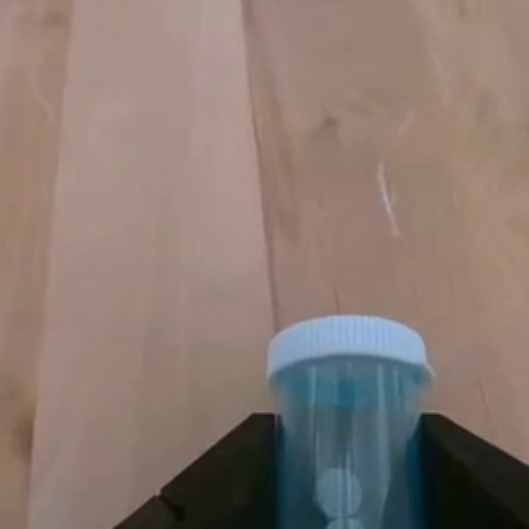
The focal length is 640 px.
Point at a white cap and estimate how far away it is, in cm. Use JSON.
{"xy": [350, 350], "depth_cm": 10.0}
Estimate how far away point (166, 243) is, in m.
0.136
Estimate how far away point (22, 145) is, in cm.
15.0
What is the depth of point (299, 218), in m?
0.139
